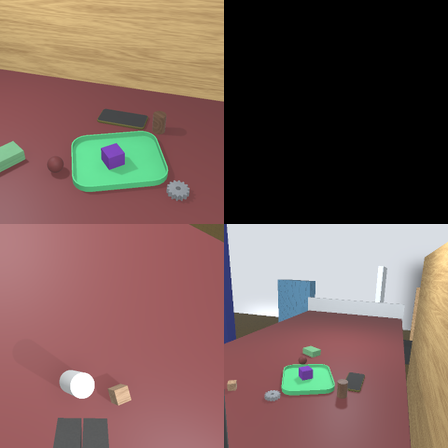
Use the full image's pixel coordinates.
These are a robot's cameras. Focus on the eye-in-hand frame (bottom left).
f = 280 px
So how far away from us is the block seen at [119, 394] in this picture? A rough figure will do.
47 centimeters
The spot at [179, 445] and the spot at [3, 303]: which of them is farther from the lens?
the spot at [179, 445]
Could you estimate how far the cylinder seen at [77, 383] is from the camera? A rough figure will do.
41 centimeters
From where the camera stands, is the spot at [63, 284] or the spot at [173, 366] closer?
the spot at [63, 284]
